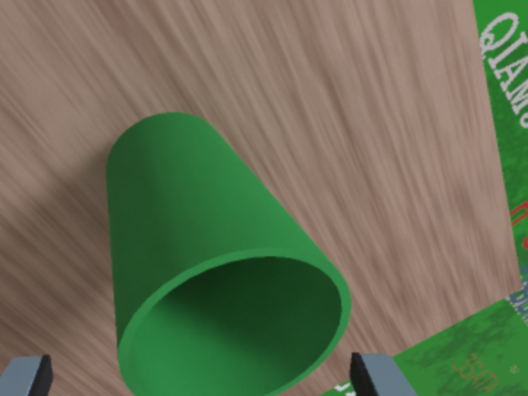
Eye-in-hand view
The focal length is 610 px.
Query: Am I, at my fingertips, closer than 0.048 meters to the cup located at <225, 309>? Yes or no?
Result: no
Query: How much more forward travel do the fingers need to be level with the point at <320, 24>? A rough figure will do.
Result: 13 centimeters
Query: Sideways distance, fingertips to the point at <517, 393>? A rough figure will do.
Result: 24 centimeters to the right
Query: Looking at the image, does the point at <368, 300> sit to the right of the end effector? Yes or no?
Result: yes
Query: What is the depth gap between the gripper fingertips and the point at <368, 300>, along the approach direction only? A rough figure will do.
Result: 18 centimeters
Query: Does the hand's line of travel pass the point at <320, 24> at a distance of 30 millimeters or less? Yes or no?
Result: no
